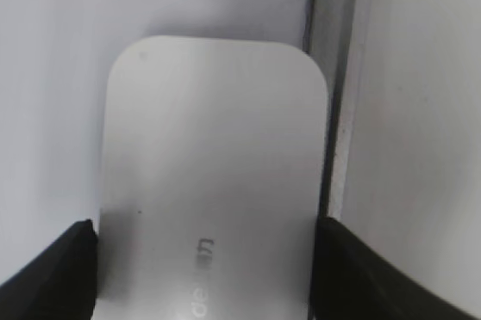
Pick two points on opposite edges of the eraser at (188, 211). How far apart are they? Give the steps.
Physical span ≈ 5.8 cm
Edges: (101, 206), (315, 220)
Span in pixels = √((315 − 101)² + (220 − 206)²) = 214 px
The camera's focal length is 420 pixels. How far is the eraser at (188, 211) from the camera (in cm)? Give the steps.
Depth = focal length × physical span / span in pixels = 420 × 5.8 / 214 = 11.4 cm
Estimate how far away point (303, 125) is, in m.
0.11
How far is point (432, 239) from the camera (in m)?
0.16
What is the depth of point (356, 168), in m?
0.16
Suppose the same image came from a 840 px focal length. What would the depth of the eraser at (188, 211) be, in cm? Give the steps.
Depth = focal length × physical span / span in pixels = 840 × 5.8 / 214 = 22.8 cm
